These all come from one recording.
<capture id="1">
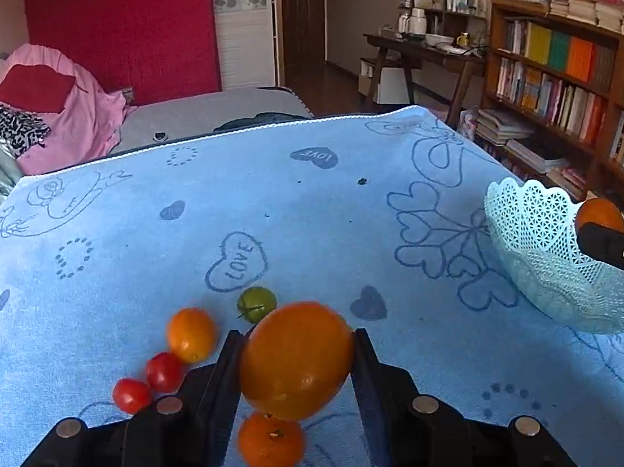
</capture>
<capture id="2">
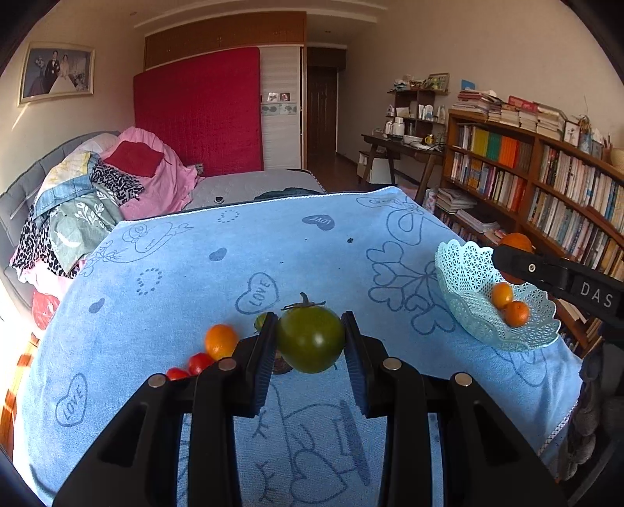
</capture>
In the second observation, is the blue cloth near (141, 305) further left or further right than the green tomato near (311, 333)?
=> left
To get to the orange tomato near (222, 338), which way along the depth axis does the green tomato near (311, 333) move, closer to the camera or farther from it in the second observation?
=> farther
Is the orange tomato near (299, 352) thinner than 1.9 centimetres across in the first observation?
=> no
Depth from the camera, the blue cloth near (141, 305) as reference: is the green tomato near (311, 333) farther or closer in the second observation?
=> closer
